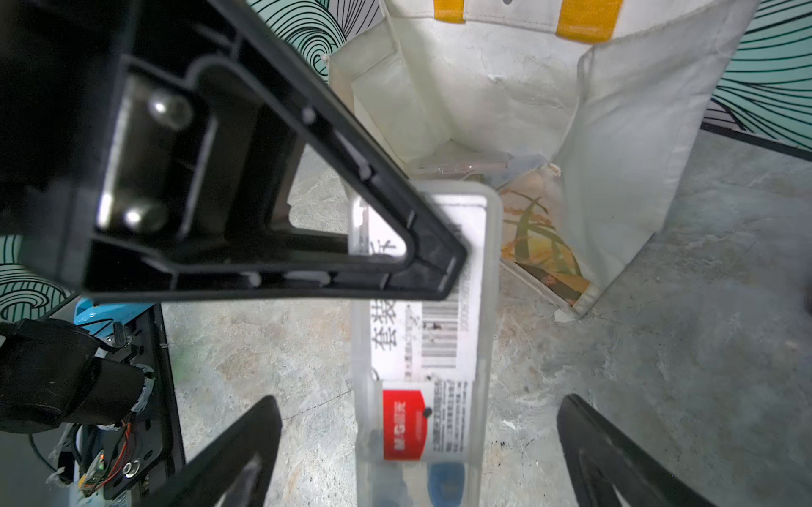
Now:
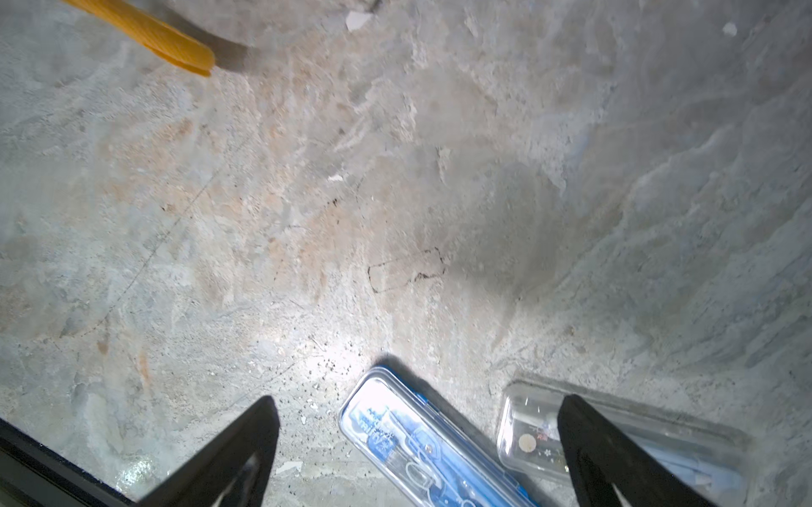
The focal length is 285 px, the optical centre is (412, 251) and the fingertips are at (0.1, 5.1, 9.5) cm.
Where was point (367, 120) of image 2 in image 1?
[551, 393]
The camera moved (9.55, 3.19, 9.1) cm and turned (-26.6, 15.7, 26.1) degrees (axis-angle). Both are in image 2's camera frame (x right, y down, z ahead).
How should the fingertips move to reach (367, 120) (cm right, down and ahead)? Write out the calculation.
In image 1: (551, 393)
Lens distortion: small
Without the rotation = (551, 393) rotated by (26.6, -15.7, -26.1) degrees = (472, 202)
Shift in x = 472 − 367 = 105 px
Pixels from centre = 472 − 412 = 60 px
Depth = (focal length × move right − pixels from centre × move ahead) ÷ shift = (285 × 9.55 − 60 × 9.1) ÷ 105 = (2721.75 − 546) ÷ 105 = 2175.75 ÷ 105 = 20.7 cm
Right of the camera ≈ -3.3 cm
Down from the camera ≈ -8.9 cm
Offset = (right, down, depth) − fingertips = (-3.3, -8.9, 20.7) − (0.1, 5.1, 9.5) = (-3.4, -14.0, 11.2) cm
Would closing now pinch that exact spot? no
